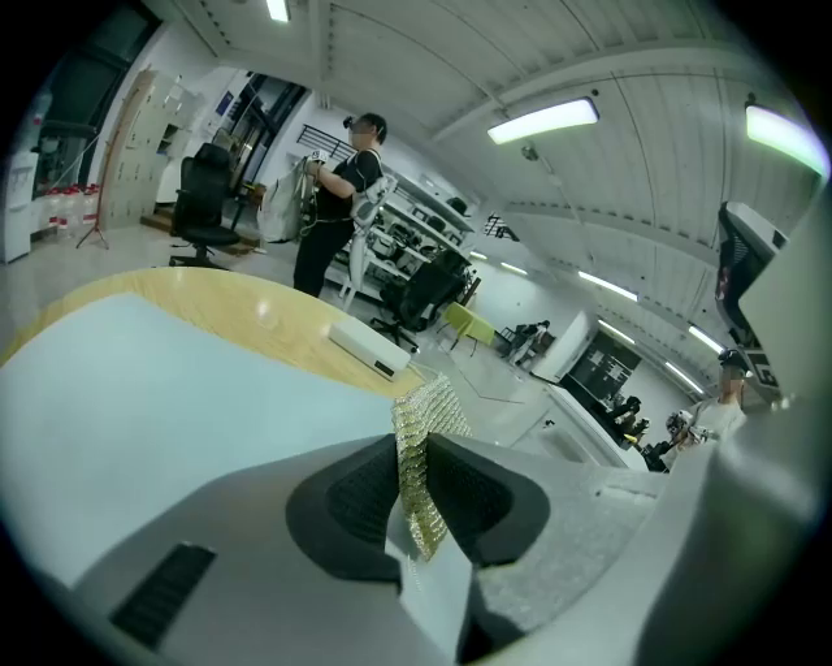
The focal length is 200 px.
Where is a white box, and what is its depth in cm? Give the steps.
Position in the image: (372, 347)
Endpoints: (332, 322), (402, 368)
Span in the image = sqrt((402 - 332)^2 + (368 - 322)^2) = 84 px
Real span ≈ 13.8 cm
Depth = focal length * real span / span in the image = 200 * 13.8 / 84 = 32.9 cm
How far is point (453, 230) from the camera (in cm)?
299.2
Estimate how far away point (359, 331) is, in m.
0.336
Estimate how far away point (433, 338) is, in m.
3.236
